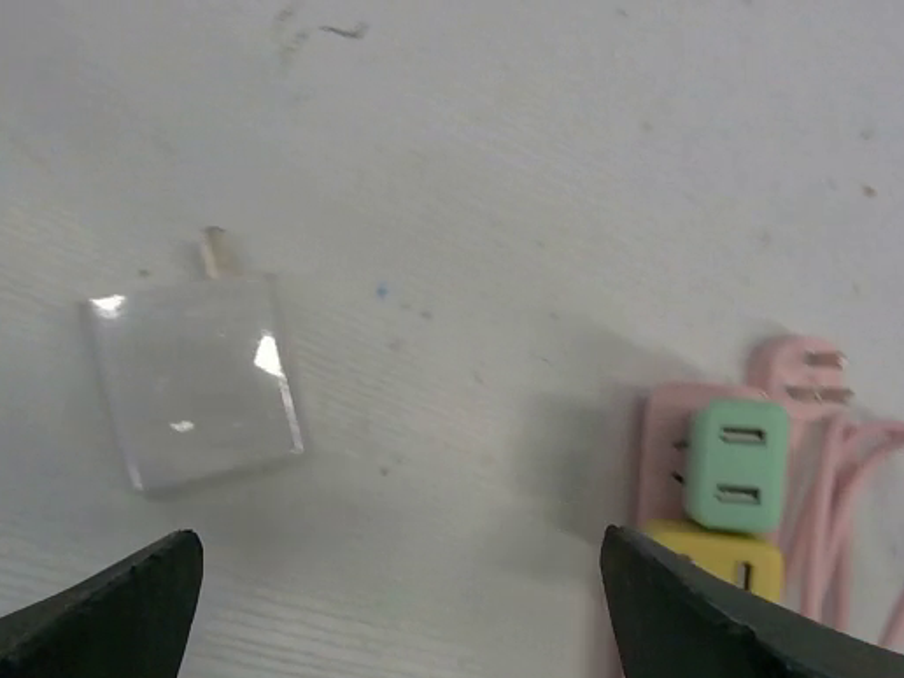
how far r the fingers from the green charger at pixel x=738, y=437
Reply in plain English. 11.8 cm in a straight line.
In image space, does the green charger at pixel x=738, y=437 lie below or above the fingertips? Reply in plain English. In the photo, the green charger at pixel x=738, y=437 is above the fingertips.
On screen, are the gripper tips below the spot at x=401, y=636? No.
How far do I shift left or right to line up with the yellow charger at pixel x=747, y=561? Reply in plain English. That's 10.3 cm right.
